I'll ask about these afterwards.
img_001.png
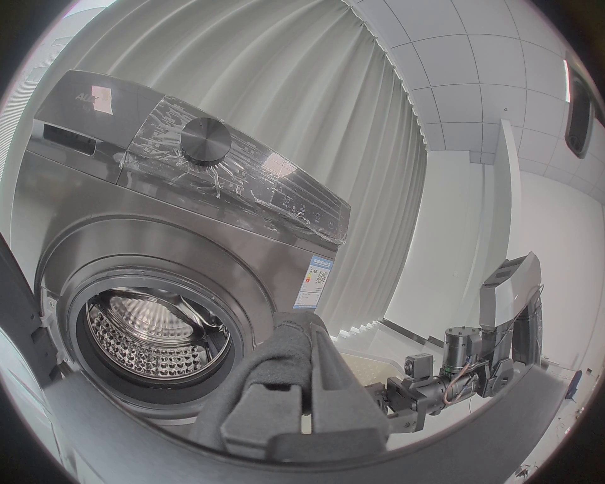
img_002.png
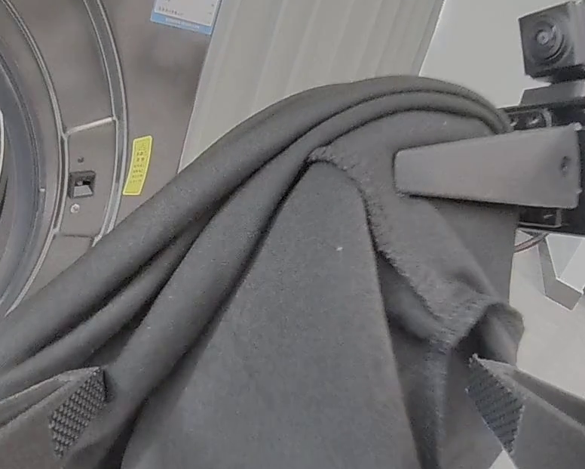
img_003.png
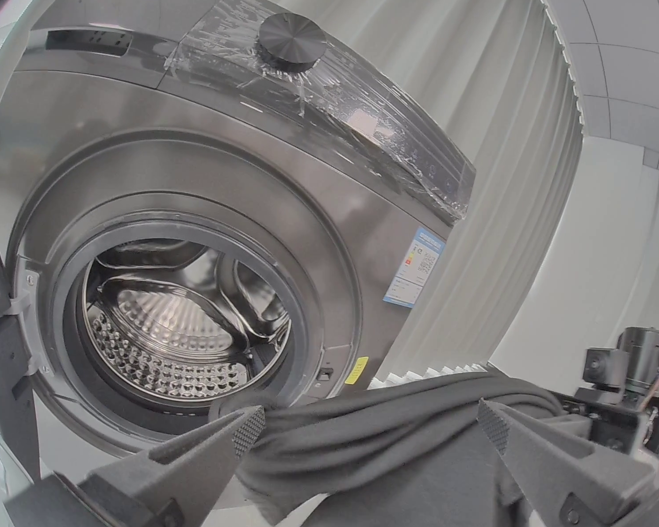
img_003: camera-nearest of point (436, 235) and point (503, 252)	Point (436, 235).
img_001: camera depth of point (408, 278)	2.1 metres.
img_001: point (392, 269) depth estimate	1.8 metres.
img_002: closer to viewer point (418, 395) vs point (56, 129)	Point (418, 395).
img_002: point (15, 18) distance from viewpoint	0.2 metres.
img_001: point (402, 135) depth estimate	1.3 metres.
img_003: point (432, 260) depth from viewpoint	0.3 metres.
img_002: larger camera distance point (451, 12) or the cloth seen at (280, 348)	Point (451, 12).
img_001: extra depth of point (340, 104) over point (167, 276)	0.6 metres.
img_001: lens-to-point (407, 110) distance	1.4 metres.
